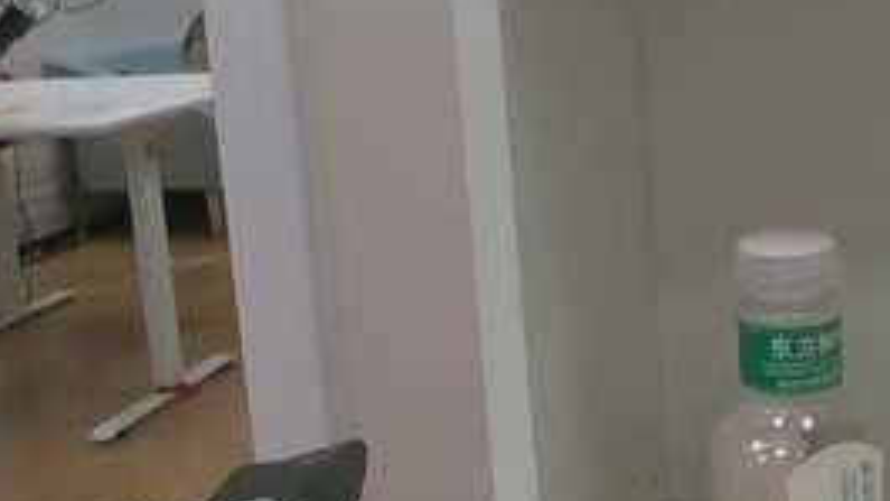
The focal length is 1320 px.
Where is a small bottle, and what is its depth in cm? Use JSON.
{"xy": [787, 270], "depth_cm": 50.7}
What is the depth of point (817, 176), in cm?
71.3
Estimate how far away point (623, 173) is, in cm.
67.0
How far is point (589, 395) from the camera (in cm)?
59.9
